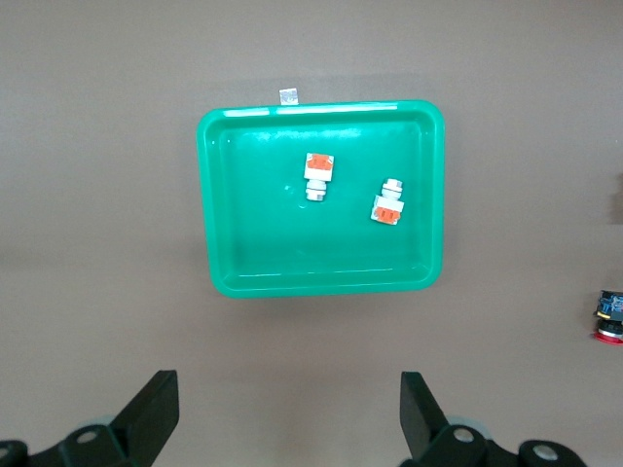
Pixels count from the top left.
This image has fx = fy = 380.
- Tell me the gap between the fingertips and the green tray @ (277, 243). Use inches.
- Approximately 15.9 inches
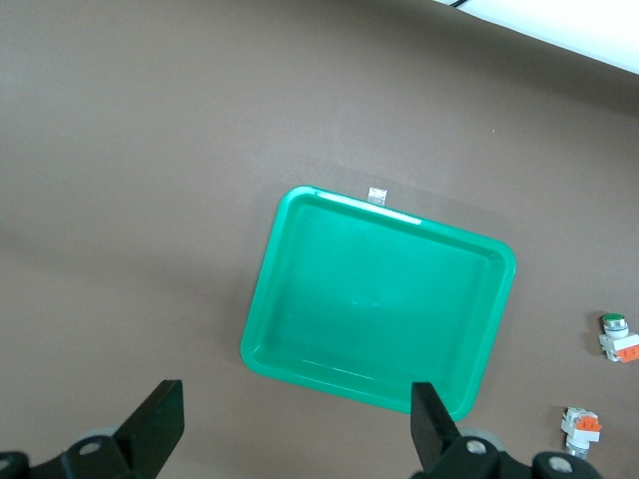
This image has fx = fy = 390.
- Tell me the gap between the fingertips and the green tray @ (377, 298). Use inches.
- Approximately 15.7 inches
